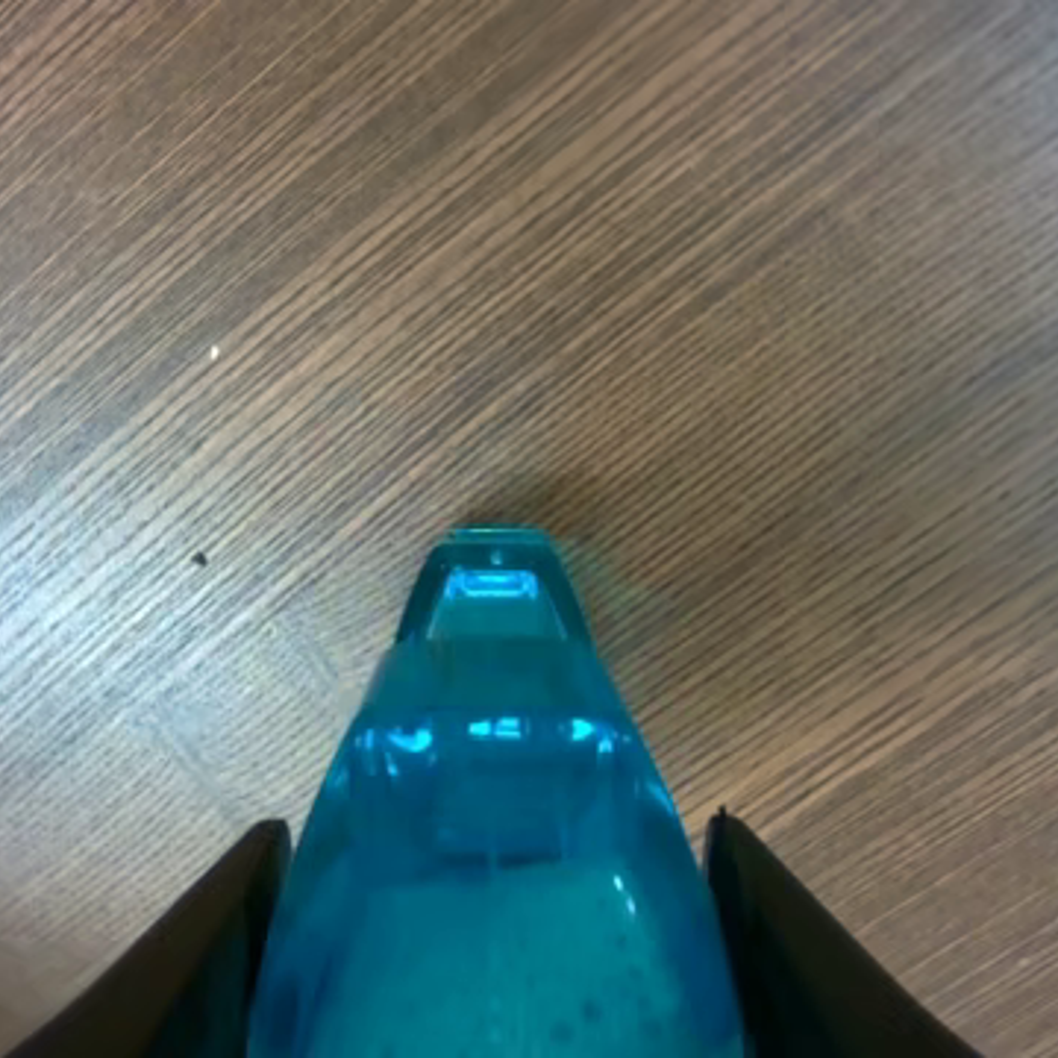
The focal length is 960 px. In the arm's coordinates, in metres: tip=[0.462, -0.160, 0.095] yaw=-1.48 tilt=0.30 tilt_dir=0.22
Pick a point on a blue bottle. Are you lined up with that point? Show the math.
Blue bottle: at (492, 921)
Spot straight below the gripper: (494, 868)
Gap right in the picture: about 0.001 m
Gap up in the picture: about 0.006 m (measured in the arm's xy plane; from this camera angle, the point appears below the landing spot)
Picture right, in the arm's axes = (cos(yaw), sin(yaw)) = (cos(-1.48), sin(-1.48)) = (0.091, -0.996)
Picture up, in the arm's axes = (-sin(yaw), cos(yaw)) = (0.996, 0.091)
Move = gap right * picture right + gap up * picture up = 0.001 * (0.091, -0.996) + 0.006 * (0.996, 0.091) = (0.006, 0.000) m
Goal = tip + move = (0.462, -0.160) + (0.006, 0.000) = (0.468, -0.160) m
Length of the move = sqrt(0.006^2 + 0.000^2) = 0.006 m
Lined up (within 0.02 m)? 0.006 < 0.02, so yes
